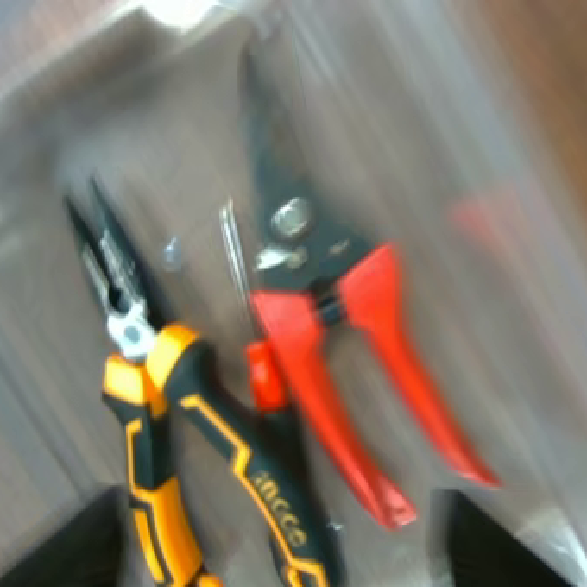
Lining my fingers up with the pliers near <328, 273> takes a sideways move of 1.4 centimeters right.
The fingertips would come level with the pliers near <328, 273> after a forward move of 10.7 centimeters.
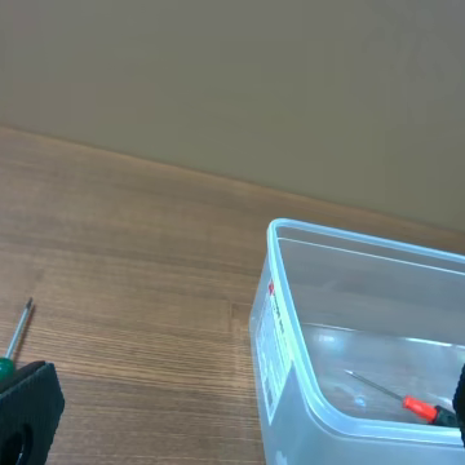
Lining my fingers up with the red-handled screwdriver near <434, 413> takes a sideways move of 13.7 centimeters right.
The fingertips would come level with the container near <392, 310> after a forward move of 25.1 centimeters.
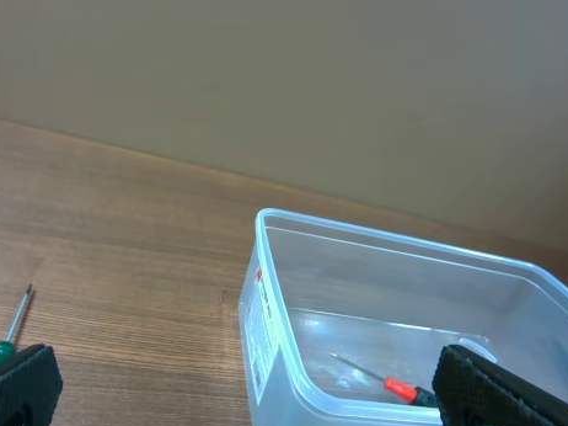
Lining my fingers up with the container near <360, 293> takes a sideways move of 10.7 centimeters right.
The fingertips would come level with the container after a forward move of 24.9 centimeters.
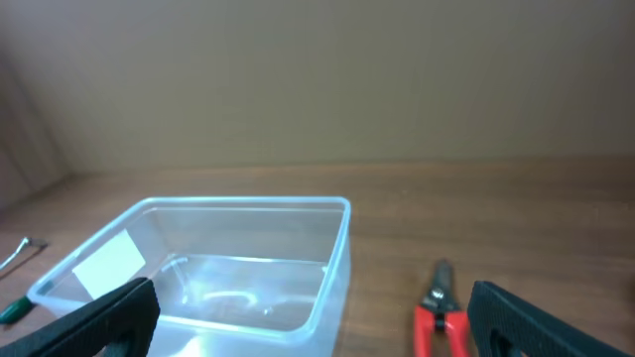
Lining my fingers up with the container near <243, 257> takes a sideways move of 10.4 centimeters left.
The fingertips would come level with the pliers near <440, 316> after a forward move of 15.7 centimeters.
